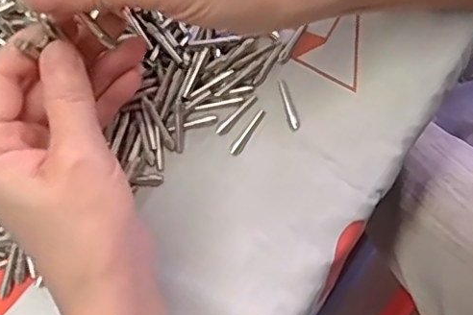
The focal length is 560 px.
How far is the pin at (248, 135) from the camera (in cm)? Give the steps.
Edge pixels: (265, 111), (231, 155)
True size ≈ 3.1 cm
Size in the image = √((265 − 231)² + (155 − 111)²) = 56 px
Distance from the camera = focal length × true size / size in the image = 560 × 3.1 / 56 = 31.0 cm
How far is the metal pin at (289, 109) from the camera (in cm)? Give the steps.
Edge pixels: (281, 80), (296, 131)
True size ≈ 2.9 cm
Size in the image = √((296 − 281)² + (131 − 80)²) = 53 px
Distance from the camera = focal length × true size / size in the image = 560 × 2.9 / 53 = 30.6 cm
